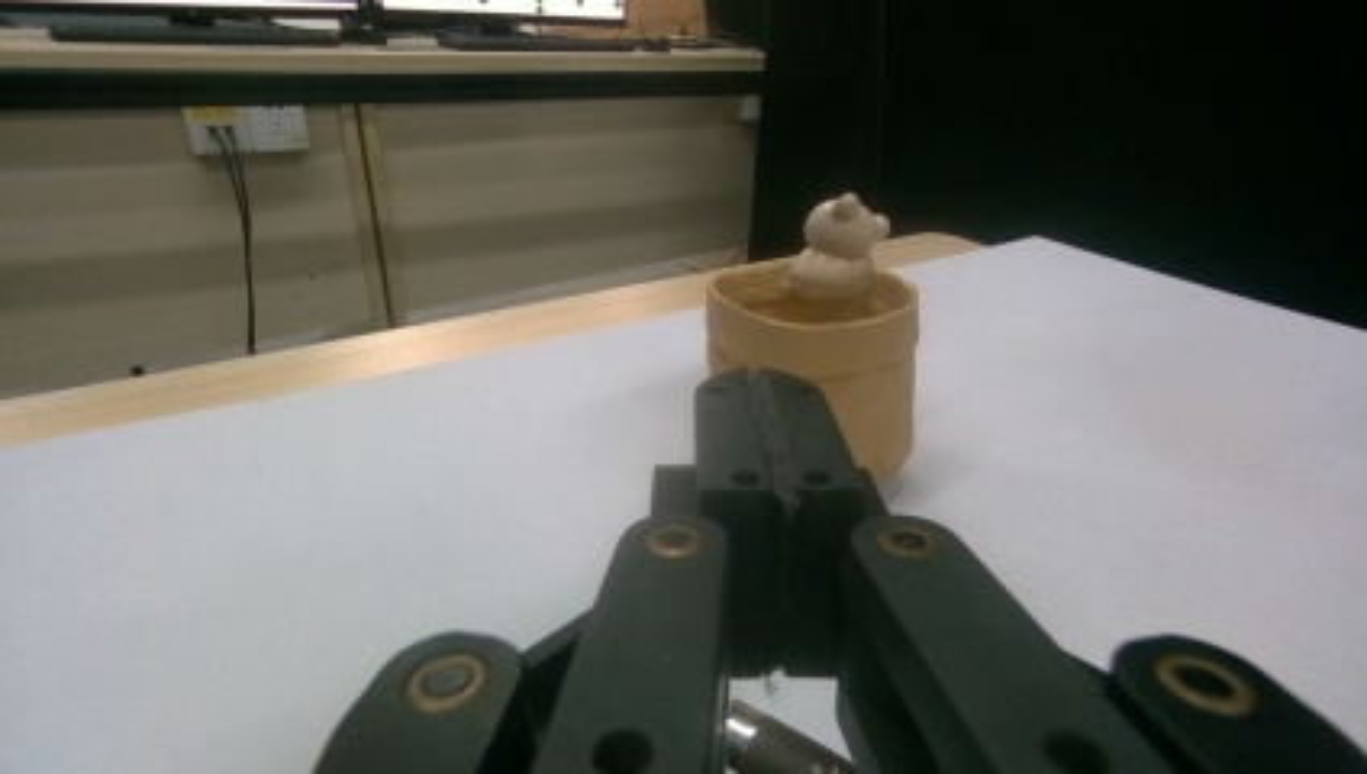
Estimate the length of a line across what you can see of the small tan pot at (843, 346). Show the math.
Actual span ~ 7.2 cm
Edges: (709, 363), (912, 375)
Span in the image = sqrt((912 - 709)**2 + (375 - 363)**2) = 203 px
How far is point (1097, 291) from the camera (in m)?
0.491
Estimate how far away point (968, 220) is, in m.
1.283
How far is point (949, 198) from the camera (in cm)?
131.5
